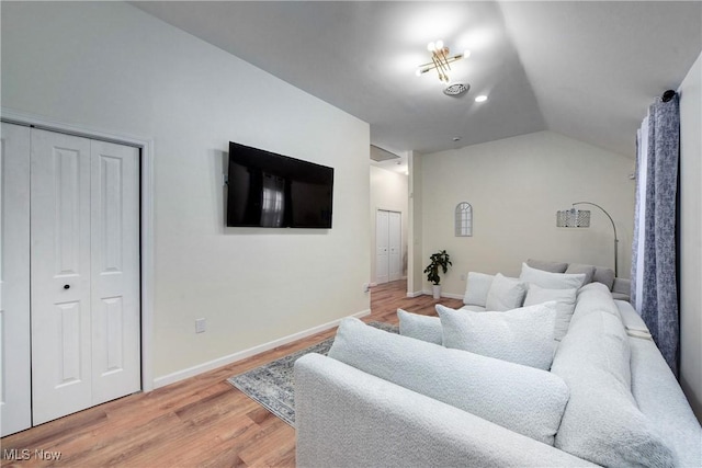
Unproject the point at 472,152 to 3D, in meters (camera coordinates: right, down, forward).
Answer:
(2.20, -1.47, 5.33)

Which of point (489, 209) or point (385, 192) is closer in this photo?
point (489, 209)

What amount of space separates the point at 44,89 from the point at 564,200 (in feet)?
19.1

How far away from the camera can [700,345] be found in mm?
1513

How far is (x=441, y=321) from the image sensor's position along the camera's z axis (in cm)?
126

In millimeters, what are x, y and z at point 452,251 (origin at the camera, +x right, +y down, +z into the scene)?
(1924, 333, 5574)

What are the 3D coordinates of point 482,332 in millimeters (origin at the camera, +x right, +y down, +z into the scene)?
(524, 394, 1175)

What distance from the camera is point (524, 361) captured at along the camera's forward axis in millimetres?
1123

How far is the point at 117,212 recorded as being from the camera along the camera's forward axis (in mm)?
2148

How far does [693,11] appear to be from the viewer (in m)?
1.34

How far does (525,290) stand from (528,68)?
2046 mm

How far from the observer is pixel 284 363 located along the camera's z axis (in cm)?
270

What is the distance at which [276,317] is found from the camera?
10.3 feet

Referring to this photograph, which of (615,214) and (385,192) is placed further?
(385,192)

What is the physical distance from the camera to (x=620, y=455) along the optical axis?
69cm

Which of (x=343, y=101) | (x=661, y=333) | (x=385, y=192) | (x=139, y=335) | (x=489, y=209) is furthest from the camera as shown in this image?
(x=385, y=192)

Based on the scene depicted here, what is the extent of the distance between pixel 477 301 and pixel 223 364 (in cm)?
256

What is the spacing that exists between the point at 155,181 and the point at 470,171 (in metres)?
4.86

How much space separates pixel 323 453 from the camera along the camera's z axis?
1214mm

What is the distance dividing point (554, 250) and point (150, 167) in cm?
528

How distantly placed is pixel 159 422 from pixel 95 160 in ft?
5.99

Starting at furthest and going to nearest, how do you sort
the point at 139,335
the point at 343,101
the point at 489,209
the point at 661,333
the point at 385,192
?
the point at 385,192
the point at 489,209
the point at 343,101
the point at 139,335
the point at 661,333
